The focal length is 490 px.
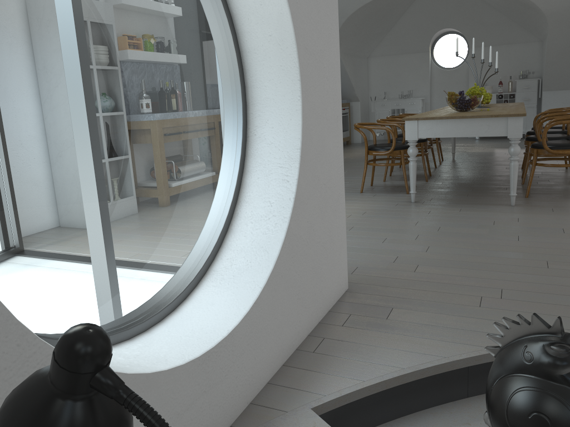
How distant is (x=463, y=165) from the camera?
266 inches

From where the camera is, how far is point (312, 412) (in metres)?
1.63

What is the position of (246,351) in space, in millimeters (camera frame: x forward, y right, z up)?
(1667, -129, -517)

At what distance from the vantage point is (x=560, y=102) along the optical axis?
30.2 ft

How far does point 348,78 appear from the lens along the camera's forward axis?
10135mm

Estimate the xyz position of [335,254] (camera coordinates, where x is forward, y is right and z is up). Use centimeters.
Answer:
(247, 25, -28)

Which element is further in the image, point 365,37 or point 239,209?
point 365,37

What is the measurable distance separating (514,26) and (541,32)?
34.7 inches

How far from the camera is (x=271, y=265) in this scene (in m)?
1.84

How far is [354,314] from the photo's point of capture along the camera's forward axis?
2337mm

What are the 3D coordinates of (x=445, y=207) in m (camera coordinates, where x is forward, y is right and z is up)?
(4.39, 1.42, -0.08)

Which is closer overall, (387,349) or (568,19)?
(387,349)

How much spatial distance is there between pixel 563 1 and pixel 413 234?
5924mm

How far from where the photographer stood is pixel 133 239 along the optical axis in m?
34.6

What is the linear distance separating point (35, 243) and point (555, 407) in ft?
65.2

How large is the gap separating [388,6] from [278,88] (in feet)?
25.9

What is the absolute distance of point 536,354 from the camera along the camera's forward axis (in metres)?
1.35

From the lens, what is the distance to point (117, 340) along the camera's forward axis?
1478 mm

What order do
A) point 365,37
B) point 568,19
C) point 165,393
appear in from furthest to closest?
point 365,37 → point 568,19 → point 165,393

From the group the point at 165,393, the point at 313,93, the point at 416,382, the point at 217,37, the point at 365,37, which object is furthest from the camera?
the point at 217,37

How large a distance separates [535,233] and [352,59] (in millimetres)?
7461

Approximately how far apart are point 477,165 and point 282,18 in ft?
18.0
